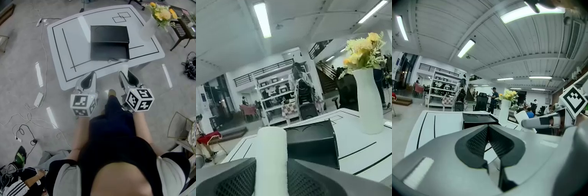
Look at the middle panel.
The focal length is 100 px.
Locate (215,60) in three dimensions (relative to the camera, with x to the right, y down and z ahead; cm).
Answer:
(-266.3, -138.3, 294.2)

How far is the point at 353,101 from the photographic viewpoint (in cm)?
205.0

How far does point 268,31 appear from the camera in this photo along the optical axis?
2.261 m

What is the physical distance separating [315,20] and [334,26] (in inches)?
43.97

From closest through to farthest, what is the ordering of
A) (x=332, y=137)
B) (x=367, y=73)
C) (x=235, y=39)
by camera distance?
(x=332, y=137) → (x=367, y=73) → (x=235, y=39)

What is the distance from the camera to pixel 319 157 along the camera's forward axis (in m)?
0.303

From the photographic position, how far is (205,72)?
123.34 inches

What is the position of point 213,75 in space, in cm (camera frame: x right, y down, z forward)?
(-324.4, -102.6, 352.7)

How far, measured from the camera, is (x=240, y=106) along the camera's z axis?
4.311 meters

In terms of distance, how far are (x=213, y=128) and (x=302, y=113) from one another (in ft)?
14.635

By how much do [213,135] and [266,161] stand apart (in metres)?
2.489

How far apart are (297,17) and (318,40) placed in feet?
5.969

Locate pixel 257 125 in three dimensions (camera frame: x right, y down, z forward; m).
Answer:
(-1.502, 1.139, 4.067)

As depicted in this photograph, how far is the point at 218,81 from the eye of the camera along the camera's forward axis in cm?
398.6

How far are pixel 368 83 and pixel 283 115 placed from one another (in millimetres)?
1950

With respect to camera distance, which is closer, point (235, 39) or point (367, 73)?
point (367, 73)

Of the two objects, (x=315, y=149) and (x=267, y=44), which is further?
(x=267, y=44)

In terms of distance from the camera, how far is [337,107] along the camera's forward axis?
2012mm

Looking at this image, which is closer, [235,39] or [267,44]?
[235,39]

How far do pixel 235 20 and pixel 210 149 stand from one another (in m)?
3.346

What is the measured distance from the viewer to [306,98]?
184.1 cm

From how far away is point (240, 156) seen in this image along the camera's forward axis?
16.54 inches

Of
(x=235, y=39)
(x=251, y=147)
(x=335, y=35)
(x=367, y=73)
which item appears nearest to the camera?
(x=367, y=73)
